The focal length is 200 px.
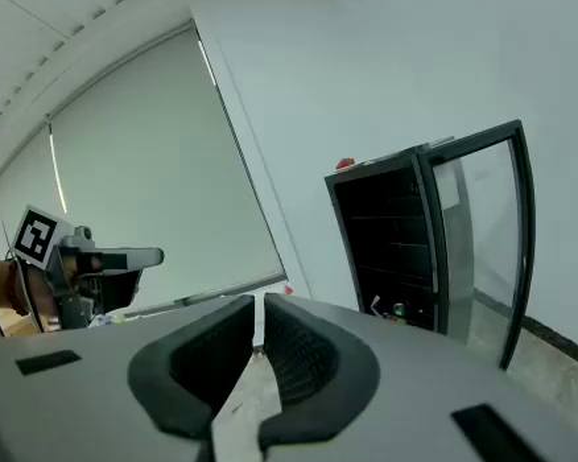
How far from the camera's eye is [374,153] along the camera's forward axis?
3.619 ft

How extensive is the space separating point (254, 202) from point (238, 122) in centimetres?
51.9

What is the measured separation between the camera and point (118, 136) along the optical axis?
3.574ft

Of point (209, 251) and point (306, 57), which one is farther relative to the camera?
point (209, 251)

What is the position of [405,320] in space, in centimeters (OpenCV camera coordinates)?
(54.9, 42.8, 87.2)

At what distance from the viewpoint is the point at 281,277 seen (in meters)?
1.417

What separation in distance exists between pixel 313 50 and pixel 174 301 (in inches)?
80.82

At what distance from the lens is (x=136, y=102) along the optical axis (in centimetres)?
104.8

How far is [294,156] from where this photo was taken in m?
1.089

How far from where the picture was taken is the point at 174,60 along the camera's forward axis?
1.008 metres

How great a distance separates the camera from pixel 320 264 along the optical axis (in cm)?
122.5

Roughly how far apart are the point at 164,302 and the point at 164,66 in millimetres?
1879

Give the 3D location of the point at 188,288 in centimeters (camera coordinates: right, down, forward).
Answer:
(-74.7, 45.5, 139.1)

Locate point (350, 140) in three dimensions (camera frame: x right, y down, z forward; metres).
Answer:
(0.373, -0.519, 1.083)

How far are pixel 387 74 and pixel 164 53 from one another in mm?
1662

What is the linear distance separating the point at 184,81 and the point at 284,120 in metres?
0.840

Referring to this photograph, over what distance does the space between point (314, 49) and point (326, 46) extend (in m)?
0.085

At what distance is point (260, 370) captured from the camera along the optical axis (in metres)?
1.220

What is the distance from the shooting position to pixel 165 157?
1164 millimetres
